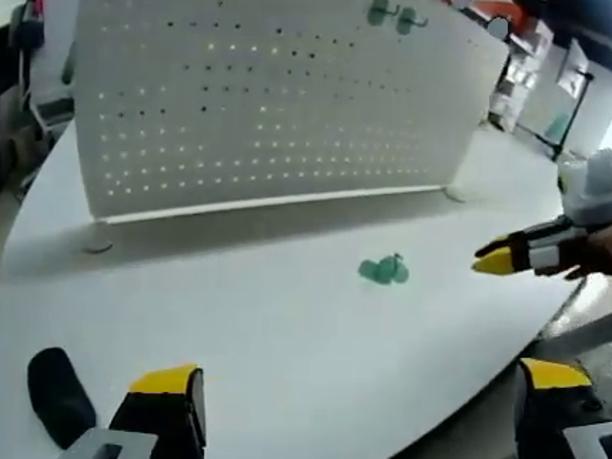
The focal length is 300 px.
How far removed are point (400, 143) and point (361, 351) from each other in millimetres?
365

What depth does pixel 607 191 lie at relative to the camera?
0.18 metres

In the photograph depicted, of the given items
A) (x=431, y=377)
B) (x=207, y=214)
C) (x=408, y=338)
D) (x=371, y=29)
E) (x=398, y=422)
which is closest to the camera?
(x=398, y=422)

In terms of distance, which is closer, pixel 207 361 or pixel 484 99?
pixel 207 361

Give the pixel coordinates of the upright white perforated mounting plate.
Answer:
(253, 64)

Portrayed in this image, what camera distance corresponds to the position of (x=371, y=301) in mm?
354

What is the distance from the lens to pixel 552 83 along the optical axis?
3.36m

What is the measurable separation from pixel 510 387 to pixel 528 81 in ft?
16.72

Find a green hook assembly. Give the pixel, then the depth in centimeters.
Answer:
[384, 270], 38.4 centimeters

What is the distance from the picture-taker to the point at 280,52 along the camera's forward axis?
32.1cm

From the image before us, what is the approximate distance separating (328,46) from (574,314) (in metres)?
0.61

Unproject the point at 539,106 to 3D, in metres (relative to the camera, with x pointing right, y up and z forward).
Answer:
(3.837, 2.131, 3.657)

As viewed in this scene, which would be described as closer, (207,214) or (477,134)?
(207,214)

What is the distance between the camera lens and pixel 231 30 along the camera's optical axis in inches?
11.09

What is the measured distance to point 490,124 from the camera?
170.4 centimetres

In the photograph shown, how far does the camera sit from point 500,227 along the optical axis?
565 millimetres

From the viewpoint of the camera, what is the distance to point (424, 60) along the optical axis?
0.40 m

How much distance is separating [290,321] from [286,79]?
0.29 m

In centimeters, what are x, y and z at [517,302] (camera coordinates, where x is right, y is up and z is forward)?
(32.7, -11.9, 38.3)
